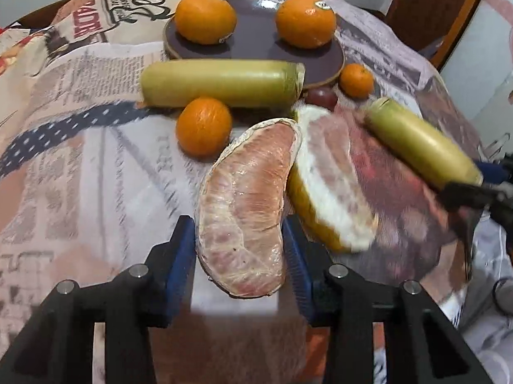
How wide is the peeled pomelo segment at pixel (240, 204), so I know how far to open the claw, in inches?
I'd say 1.5 in.
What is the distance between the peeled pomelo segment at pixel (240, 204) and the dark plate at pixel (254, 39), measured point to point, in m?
Somewhere around 0.217 m.
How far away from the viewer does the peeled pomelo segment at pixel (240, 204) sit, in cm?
11.1 cm from the camera.
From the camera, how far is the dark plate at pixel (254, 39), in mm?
264 mm.
